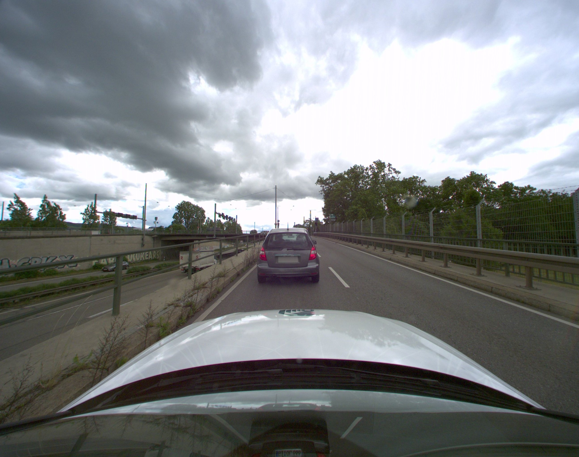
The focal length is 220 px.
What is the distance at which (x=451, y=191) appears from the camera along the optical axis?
5781 cm

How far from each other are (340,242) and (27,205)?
5325 centimetres

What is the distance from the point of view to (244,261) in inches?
368

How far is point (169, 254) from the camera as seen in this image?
199 ft

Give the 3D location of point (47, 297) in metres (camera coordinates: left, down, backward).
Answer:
(19.25, 5.45, -16.98)

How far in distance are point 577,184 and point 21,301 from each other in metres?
28.7

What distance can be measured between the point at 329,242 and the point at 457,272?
16.4 metres

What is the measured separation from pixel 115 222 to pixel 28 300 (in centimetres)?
4711

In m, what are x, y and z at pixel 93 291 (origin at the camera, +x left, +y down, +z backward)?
(18.30, 5.78, -19.79)

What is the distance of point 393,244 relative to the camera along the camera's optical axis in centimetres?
1138

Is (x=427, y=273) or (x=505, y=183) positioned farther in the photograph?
(x=505, y=183)

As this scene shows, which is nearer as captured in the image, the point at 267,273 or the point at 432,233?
the point at 267,273

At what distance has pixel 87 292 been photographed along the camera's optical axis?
1917 centimetres

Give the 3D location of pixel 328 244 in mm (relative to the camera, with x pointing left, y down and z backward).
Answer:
(-3424, 1606, -20932)

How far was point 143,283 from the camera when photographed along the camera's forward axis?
23569 millimetres

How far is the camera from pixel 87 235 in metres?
36.1

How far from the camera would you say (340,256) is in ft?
38.1

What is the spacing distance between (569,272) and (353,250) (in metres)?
11.1

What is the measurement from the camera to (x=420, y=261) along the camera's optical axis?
889 cm

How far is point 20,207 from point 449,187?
90.5 m

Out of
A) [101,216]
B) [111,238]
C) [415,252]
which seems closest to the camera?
[415,252]

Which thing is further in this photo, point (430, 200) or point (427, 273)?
point (430, 200)

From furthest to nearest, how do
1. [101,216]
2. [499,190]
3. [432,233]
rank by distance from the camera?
1. [101,216]
2. [499,190]
3. [432,233]
